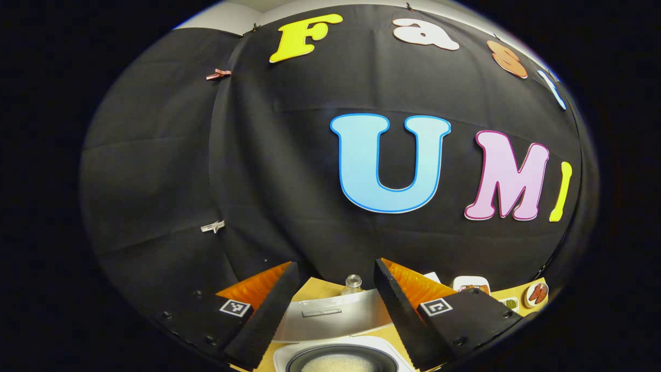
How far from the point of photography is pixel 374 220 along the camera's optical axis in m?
0.491

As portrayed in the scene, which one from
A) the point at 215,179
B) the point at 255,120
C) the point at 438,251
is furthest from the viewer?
the point at 215,179

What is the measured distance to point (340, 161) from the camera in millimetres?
487

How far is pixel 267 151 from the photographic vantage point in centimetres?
54.0

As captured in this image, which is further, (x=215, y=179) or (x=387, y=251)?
(x=215, y=179)

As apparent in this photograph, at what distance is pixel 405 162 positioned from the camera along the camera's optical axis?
0.432m

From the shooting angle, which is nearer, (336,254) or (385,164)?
(385,164)

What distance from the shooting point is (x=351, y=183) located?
488 millimetres

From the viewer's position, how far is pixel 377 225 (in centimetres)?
49.2

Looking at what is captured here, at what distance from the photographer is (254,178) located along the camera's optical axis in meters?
0.588

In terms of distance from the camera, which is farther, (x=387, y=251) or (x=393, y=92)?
(x=387, y=251)

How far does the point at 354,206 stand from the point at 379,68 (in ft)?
1.594

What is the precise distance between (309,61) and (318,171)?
43.8cm

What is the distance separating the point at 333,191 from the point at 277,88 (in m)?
0.450

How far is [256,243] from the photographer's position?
656 mm

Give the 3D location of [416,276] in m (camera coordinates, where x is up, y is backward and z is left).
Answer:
(-0.077, -0.102, -0.065)

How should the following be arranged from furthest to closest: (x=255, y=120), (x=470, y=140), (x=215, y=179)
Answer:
(x=215, y=179) > (x=255, y=120) > (x=470, y=140)

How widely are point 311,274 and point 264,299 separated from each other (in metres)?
0.636

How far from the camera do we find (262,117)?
52.4cm

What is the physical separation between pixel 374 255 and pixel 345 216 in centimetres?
18.0

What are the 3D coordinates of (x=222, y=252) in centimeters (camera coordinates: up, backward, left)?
(-34.1, -62.8, 49.6)

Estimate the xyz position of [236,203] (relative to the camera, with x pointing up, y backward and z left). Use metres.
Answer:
(-0.077, -0.628, 0.381)

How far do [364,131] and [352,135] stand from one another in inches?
1.37
